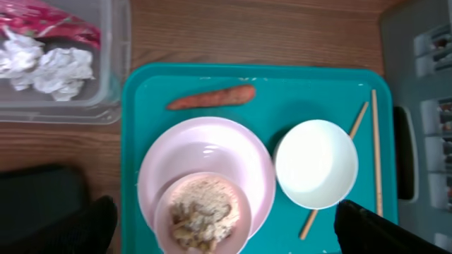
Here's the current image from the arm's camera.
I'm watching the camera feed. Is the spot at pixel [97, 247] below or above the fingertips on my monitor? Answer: below
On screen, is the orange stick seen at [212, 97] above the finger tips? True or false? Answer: true
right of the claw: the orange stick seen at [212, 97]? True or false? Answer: false
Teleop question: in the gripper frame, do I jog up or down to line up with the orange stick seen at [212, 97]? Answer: down
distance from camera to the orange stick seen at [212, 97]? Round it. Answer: 31 cm
